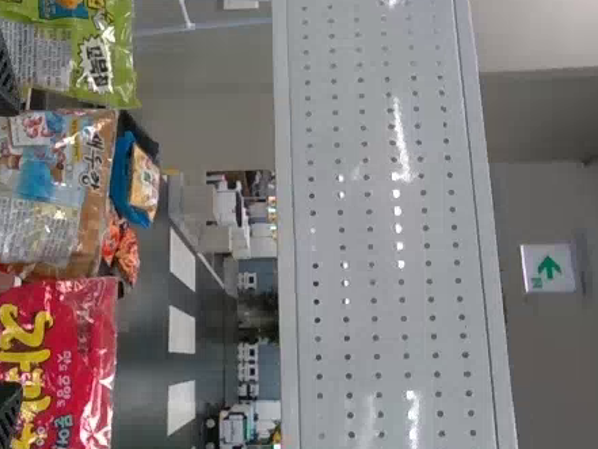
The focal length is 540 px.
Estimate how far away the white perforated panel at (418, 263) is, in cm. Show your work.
Actual size ~ 18.8 cm
Edges: (278, 268), (498, 261)
Size in the image = sqrt((498 - 278)**2 + (268 - 261)**2) = 220 px
Depth = focal length * actual size / size in the image = 540 * 18.8 / 220 = 46.1 cm
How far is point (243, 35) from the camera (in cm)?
177.8
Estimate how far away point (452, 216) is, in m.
0.465
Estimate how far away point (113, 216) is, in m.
1.578
